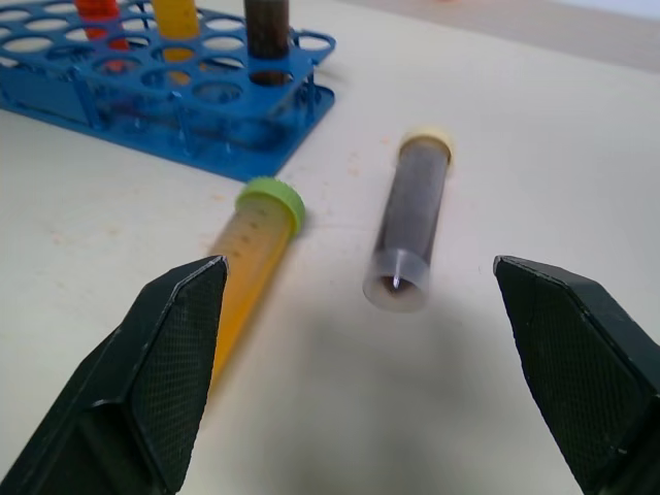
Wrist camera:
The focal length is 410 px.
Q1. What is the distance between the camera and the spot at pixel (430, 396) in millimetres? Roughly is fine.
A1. 157 millimeters

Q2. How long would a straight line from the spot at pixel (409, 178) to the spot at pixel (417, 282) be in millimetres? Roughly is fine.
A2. 72 millimeters

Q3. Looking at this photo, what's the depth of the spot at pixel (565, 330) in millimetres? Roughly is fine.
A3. 73 millimeters

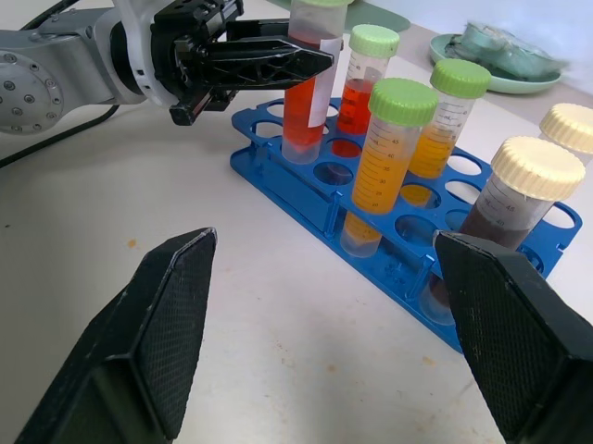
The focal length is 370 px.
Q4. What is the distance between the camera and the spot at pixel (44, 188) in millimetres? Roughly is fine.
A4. 281 millimeters

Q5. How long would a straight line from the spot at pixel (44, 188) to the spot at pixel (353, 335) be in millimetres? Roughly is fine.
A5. 255 millimeters

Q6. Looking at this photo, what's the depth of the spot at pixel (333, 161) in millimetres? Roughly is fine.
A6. 272 millimeters

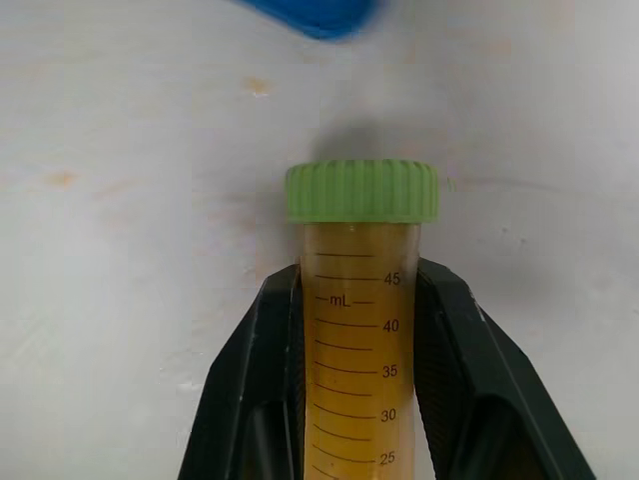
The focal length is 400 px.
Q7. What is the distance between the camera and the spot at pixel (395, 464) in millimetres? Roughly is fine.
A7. 89 millimeters

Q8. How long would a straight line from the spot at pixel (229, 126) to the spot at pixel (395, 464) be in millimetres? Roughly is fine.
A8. 97 millimeters

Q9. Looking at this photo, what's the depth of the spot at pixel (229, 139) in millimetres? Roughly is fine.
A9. 114 millimeters

